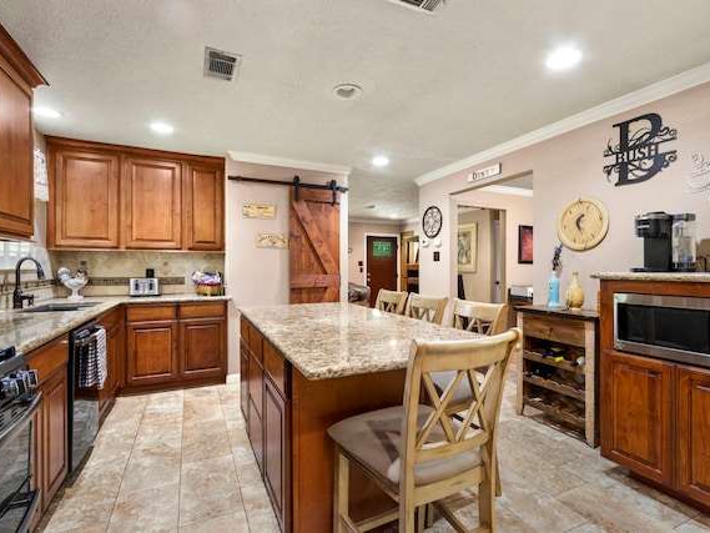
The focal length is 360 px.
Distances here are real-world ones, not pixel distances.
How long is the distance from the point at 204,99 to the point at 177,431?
245 centimetres

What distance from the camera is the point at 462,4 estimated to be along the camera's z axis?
167 cm

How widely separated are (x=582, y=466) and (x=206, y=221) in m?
3.92

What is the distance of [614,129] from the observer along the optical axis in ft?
8.74

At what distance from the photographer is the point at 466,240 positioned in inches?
272

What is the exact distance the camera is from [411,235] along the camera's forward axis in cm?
965

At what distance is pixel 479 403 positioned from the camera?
3.73ft

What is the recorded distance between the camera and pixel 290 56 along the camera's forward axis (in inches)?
82.8

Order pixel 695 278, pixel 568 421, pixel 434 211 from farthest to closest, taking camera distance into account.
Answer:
pixel 434 211 → pixel 568 421 → pixel 695 278

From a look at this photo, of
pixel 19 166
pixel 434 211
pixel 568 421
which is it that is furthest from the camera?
pixel 434 211

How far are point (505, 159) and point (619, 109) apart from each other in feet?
3.51

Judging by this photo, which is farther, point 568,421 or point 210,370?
point 210,370

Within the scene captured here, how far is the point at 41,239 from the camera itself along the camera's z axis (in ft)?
11.2

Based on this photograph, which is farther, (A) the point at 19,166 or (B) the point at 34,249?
(B) the point at 34,249

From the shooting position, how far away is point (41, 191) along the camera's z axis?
3.02 meters

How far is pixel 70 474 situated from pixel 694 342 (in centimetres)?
345

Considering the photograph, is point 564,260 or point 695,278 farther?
point 564,260

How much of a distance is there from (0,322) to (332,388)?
6.83 feet

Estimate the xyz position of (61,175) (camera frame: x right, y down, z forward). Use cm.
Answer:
(-277, -87, 352)

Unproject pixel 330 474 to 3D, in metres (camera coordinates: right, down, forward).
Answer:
(-0.10, 0.83, 1.46)

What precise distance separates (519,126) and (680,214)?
4.55 ft

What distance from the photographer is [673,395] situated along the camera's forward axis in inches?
71.7

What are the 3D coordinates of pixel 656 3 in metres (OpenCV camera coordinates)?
(1.38, -1.21, 1.64)
